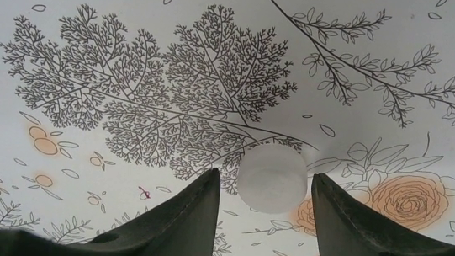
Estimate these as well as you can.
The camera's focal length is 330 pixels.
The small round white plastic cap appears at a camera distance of 5.6 in.
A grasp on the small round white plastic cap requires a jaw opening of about 1.2 in.
